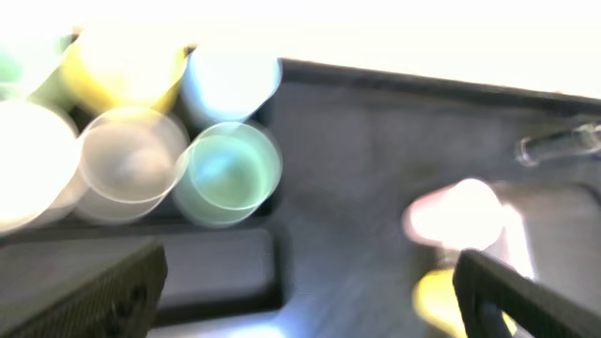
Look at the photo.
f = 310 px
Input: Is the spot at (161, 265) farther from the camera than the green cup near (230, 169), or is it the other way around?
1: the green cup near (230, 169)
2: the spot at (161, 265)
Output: 1
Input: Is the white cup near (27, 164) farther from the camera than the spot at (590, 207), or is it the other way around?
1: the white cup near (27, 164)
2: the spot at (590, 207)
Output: 2
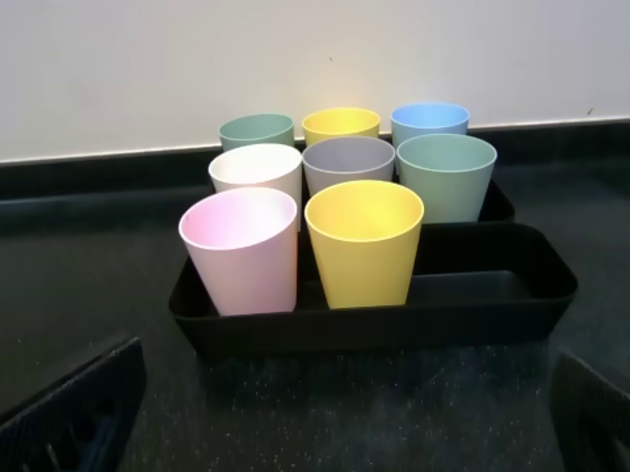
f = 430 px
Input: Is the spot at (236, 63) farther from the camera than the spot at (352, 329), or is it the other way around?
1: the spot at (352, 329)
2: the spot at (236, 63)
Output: 2
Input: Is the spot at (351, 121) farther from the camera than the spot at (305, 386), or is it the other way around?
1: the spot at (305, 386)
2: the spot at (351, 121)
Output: 2
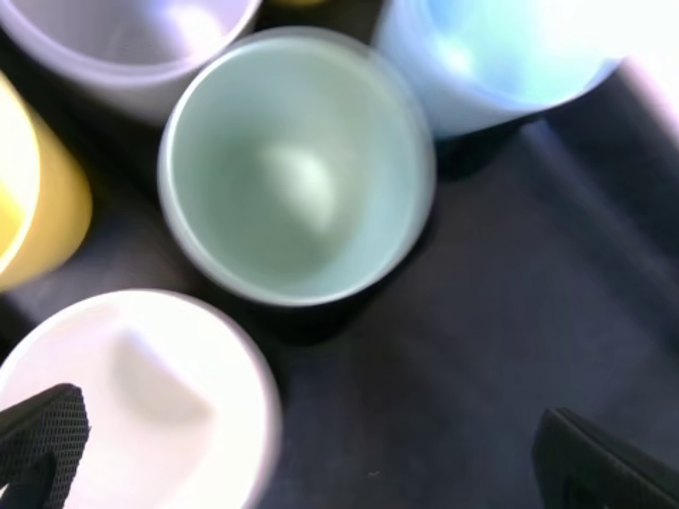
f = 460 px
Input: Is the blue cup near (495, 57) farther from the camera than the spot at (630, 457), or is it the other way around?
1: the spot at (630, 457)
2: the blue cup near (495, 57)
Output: 2
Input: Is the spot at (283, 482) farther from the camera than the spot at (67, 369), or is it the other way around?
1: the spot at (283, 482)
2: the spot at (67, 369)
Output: 1
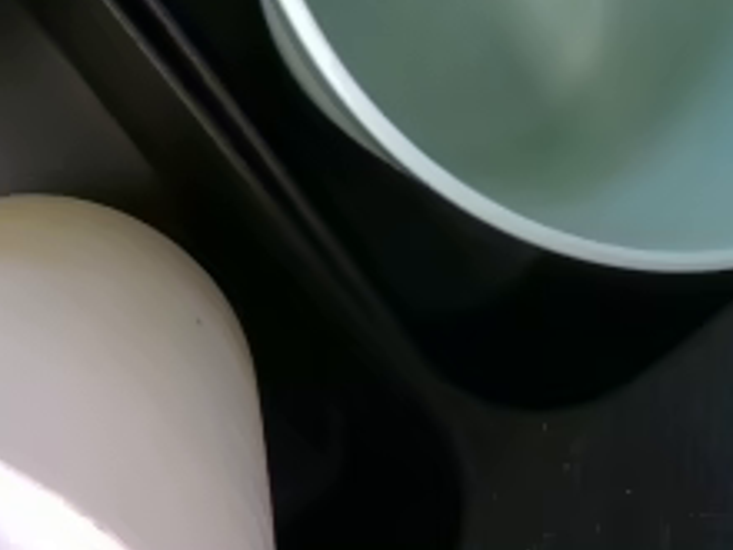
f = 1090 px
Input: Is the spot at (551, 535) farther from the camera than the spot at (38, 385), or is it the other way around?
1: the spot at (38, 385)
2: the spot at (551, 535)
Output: 2
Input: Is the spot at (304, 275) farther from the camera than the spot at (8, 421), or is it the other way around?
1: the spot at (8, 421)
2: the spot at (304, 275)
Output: 2
